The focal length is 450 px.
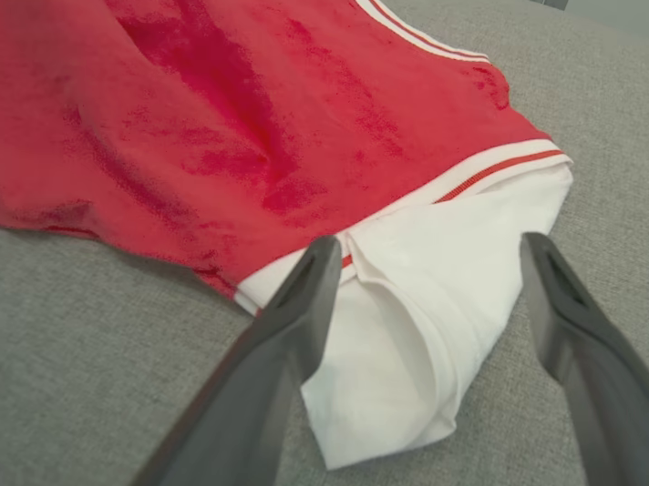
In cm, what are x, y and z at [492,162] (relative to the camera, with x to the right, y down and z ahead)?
(7.2, -3.5, 18.4)

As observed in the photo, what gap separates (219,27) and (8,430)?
0.173 m

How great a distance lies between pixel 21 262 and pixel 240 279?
8.7 cm

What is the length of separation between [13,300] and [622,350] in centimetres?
18.9

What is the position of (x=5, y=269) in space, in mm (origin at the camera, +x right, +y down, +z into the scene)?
(-112, 9, 182)

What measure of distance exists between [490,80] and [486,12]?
0.128 m

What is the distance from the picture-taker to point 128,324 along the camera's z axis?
0.552ft

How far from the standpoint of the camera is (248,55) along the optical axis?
0.668ft

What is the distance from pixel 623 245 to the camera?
0.175m

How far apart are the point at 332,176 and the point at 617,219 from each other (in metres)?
0.130

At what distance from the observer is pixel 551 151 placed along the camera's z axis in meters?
0.193

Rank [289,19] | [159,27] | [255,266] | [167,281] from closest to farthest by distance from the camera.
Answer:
1. [255,266]
2. [167,281]
3. [159,27]
4. [289,19]

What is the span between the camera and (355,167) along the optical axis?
0.188m

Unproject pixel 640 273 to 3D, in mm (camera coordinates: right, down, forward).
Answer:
(130, 14, 167)

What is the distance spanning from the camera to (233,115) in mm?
213

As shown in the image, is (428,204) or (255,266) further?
(428,204)

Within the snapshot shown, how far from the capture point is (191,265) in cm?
15.8

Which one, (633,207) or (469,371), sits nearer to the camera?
(469,371)

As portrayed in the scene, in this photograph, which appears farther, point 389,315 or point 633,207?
point 633,207

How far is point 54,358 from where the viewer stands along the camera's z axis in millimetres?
166

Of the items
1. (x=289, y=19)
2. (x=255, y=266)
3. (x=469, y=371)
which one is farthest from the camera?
(x=289, y=19)

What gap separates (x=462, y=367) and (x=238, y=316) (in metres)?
0.079

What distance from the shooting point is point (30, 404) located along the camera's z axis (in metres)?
0.159
